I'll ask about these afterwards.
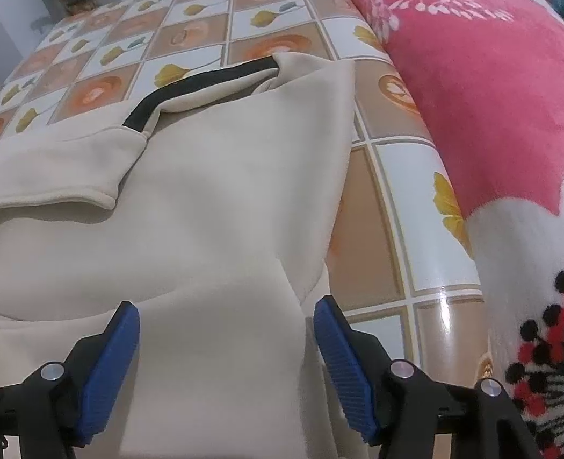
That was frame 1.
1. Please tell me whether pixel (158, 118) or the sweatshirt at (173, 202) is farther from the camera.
Pixel (158, 118).
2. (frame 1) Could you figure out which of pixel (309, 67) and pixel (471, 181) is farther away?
Pixel (309, 67).
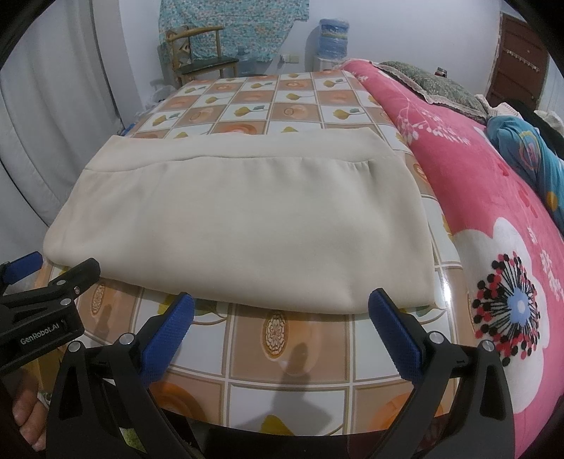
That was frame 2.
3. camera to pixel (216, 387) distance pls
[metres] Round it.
0.14 m.
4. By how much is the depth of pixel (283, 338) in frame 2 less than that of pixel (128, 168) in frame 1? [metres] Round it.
0.03 m.
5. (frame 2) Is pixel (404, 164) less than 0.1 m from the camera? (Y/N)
N.
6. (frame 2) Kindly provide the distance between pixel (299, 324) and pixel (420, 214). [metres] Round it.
0.15 m.
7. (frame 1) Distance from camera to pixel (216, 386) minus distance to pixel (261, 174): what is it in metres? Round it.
-0.05 m.
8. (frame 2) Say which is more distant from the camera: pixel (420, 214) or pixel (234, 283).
Pixel (420, 214).
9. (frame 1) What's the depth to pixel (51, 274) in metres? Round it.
0.16 m.
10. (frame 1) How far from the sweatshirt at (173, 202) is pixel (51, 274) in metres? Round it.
0.09 m.
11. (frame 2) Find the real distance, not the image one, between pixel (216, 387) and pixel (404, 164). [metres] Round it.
0.29 m.
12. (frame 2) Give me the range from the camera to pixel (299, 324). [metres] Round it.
0.16 m.
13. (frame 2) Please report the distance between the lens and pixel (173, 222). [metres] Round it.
0.17 m.
